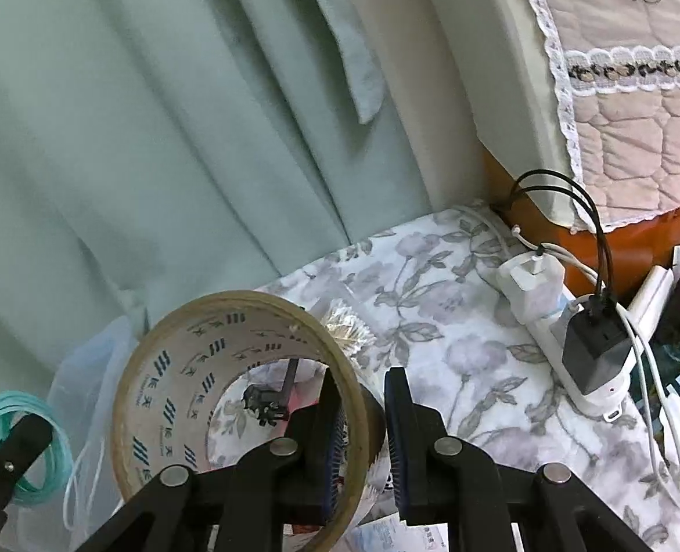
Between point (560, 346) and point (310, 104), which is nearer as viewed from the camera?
point (560, 346)

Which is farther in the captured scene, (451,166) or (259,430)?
(451,166)

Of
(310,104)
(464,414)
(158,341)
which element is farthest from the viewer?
(310,104)

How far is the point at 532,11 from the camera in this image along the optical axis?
16.4 centimetres

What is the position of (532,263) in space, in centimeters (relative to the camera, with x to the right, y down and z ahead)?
(15.1, -1.0, 25.1)

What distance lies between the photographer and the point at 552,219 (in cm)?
26.8

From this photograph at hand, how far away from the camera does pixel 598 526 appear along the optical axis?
0.043 m

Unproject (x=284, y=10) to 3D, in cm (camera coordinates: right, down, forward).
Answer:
(-5.7, -25.4, 26.9)

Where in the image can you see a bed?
[644,21]

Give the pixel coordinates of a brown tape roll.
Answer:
(230, 396)

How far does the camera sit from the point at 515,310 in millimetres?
288

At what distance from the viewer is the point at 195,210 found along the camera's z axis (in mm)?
446

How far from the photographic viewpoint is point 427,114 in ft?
1.202

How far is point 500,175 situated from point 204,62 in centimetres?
34.2

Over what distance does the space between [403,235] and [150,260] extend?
1.212 feet

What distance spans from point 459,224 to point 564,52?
0.294 meters

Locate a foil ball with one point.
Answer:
(348, 334)

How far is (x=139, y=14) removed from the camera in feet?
0.790

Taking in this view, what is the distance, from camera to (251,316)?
0.398 ft

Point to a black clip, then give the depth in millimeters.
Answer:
[266,400], 346 millimeters

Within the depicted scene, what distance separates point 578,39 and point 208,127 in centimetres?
35.2
